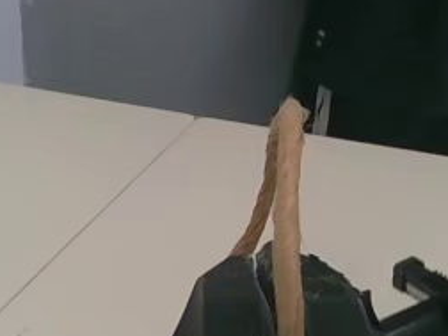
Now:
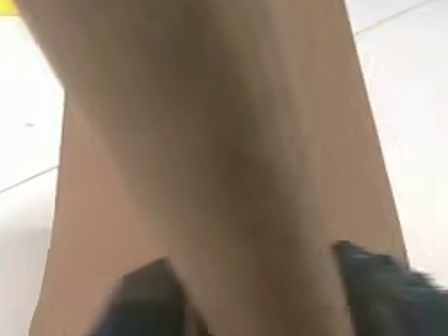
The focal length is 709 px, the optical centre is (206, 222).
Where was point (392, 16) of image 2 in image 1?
[154, 159]
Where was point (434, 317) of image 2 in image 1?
on the gripper
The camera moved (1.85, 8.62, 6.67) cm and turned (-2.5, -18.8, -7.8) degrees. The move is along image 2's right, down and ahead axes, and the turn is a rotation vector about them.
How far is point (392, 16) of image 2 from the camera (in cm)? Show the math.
Same point in image 1: (154, 159)
Lens distortion: small
Without the rotation = (154, 159) rotated by (2.5, 18.8, 7.8) degrees = (402, 135)
Shift in y = 135 - 16 = 119 px
Pixels from centre = 135 - 222 = -87 px
Depth = (focal length × move down - pixels from centre × move ahead) / shift = (709 × 8.62 - (-87) × 6.67) / 119 = (6111.58 - (-580.29)) / 119 = 6691.87 / 119 = 56.2 cm
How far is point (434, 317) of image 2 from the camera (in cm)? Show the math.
Same point in image 1: it moves with the camera, so can't triangulate
Depth by eye ≈ 7.0 cm
